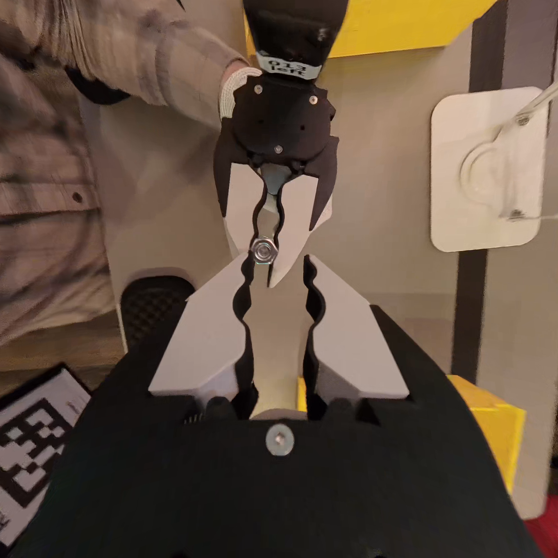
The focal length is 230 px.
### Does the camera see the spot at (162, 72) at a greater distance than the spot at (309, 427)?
yep

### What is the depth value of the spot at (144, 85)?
0.265 metres

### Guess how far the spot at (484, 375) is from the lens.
0.413 metres

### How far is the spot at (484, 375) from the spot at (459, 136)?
0.399 metres

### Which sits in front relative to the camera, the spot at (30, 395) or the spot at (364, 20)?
the spot at (364, 20)

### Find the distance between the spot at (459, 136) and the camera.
0.349 metres

